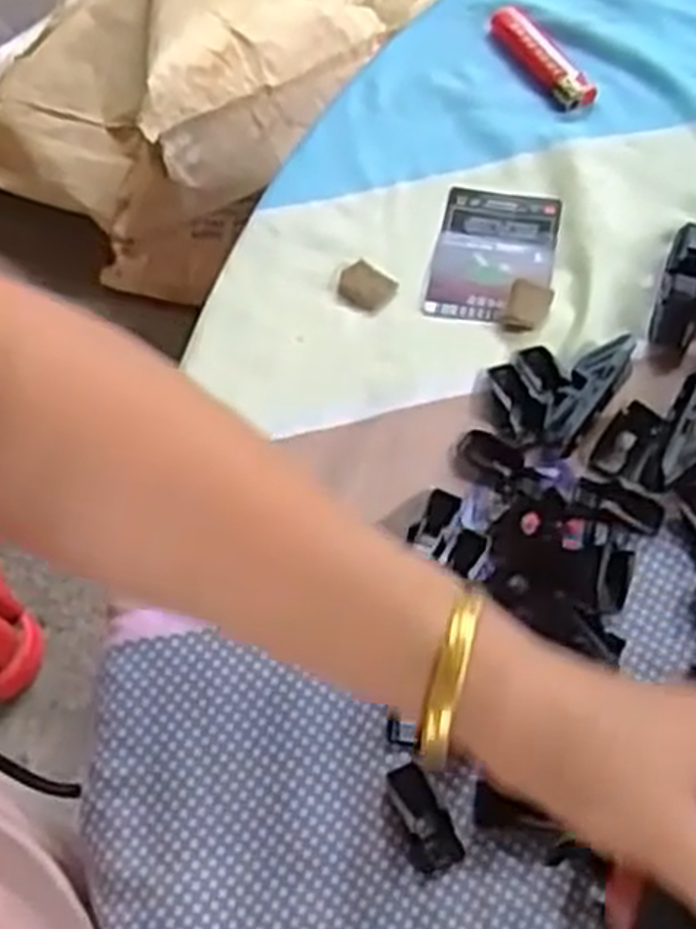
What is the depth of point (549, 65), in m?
0.639
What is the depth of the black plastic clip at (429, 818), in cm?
44.5
